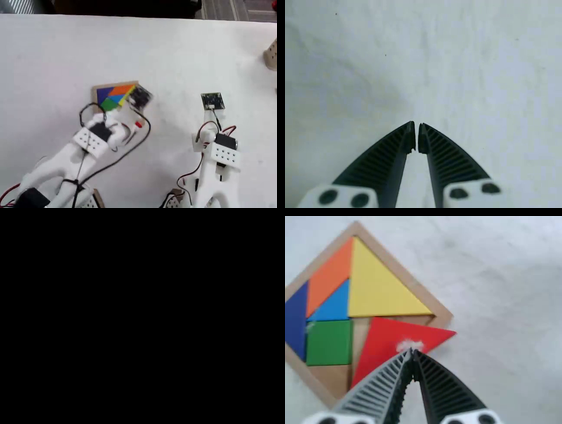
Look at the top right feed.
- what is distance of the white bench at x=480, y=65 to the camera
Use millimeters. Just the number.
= 144
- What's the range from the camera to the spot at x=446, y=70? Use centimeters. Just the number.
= 14.3
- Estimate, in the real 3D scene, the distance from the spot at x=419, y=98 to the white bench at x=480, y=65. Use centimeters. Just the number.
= 5.1
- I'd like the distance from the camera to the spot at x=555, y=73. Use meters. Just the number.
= 0.152
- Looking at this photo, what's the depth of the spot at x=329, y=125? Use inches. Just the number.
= 5.6
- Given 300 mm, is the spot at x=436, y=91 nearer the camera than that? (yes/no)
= Yes.
